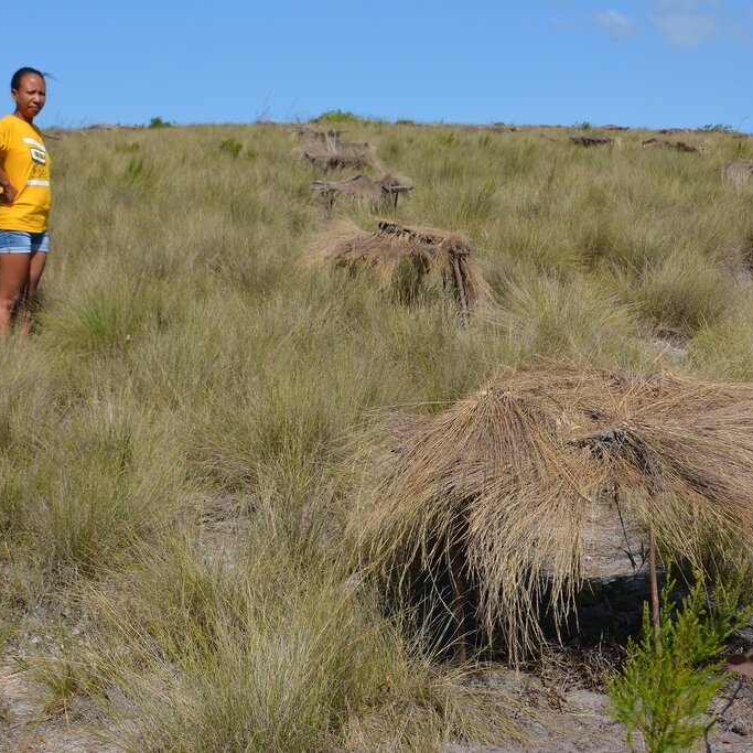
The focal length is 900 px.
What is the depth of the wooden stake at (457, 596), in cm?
265.4
